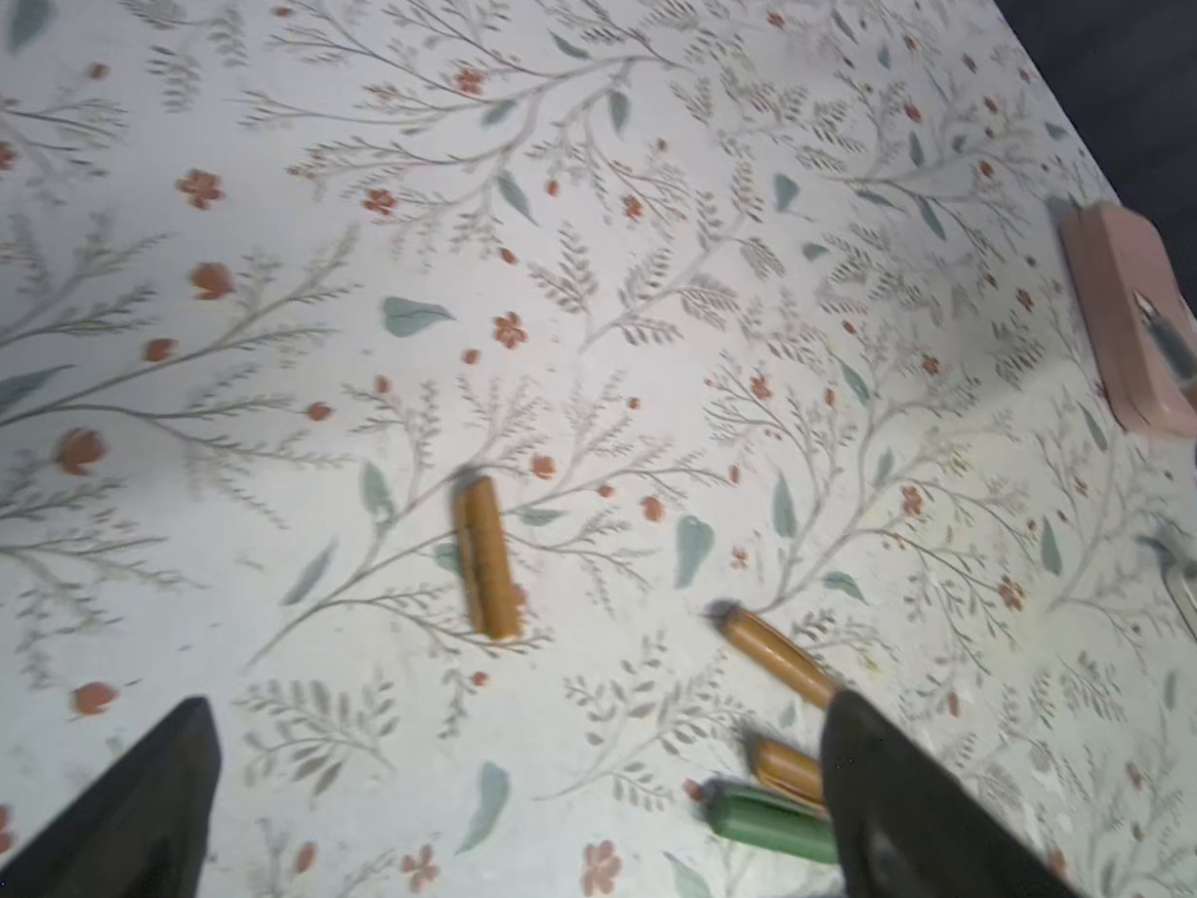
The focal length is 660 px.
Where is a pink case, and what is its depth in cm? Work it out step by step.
Location: (1110, 239)
Edges: (1102, 202), (1173, 435)
Size in pixels = √((1173 - 1102)² + (435 - 202)²) = 244 px
Real size ≈ 16.4 cm
Distance from the camera = focal length · real size / size in pixels = 660 · 16.4 / 244 = 44.4 cm
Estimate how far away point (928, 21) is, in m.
0.545
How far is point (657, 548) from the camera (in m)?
0.292
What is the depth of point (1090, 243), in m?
0.487
